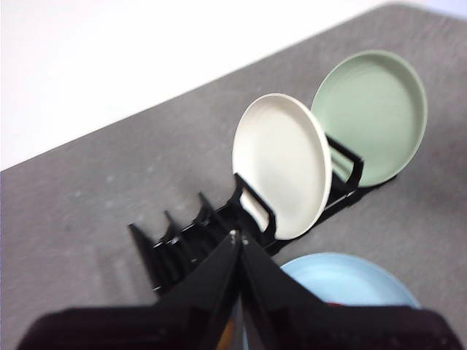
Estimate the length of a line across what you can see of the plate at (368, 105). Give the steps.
Real size: about 18.4 cm
Edge pixels: (343, 61), (409, 160)
Apparent size = sqrt((409 - 343)^2 + (160 - 61)^2) = 119 px
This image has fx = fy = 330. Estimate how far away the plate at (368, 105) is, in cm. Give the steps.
Distance from the camera = focal length * real size / apparent size = 330 * 18.4 / 119 = 51.0 cm
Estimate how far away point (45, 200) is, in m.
0.664
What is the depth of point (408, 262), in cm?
44.4
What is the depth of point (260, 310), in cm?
8.3
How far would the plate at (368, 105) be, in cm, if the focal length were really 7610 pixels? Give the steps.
Distance from the camera = focal length * real size / apparent size = 7610 * 18.4 / 119 = 1176.7 cm
